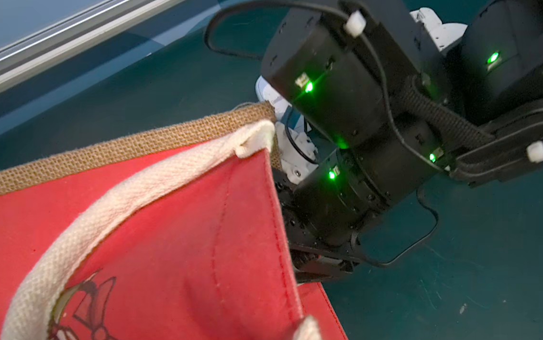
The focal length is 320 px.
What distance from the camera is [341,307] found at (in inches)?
11.58

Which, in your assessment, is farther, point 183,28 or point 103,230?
point 183,28

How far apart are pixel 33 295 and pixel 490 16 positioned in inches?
10.44

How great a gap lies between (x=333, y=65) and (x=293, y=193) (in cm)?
9.1

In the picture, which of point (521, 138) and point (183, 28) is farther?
point (183, 28)

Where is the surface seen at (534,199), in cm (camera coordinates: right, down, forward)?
(30.0, 2.8, 31.9)

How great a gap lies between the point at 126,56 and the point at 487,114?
22.04 inches

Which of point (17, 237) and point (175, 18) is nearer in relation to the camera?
point (17, 237)

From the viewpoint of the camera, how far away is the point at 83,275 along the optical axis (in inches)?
7.45

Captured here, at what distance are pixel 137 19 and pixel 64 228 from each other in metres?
0.417

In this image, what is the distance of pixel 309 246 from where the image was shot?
0.205 meters

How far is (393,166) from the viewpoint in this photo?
0.166 meters

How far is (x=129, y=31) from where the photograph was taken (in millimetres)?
572

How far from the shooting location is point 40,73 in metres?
0.540

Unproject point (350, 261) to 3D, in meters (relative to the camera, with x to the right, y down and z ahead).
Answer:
(0.058, 0.062, 0.221)

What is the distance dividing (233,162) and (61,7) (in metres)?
0.485

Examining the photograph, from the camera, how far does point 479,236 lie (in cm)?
30.7

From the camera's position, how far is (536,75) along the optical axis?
0.418 ft

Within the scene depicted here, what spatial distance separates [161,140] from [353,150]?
112mm

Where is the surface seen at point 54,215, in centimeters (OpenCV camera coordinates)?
(-12.2, 2.7, 21.2)

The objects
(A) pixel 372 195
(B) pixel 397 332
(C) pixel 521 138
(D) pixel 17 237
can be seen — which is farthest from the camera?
(B) pixel 397 332

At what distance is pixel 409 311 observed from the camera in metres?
0.278

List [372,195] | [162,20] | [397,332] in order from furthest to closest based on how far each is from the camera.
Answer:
[162,20]
[397,332]
[372,195]
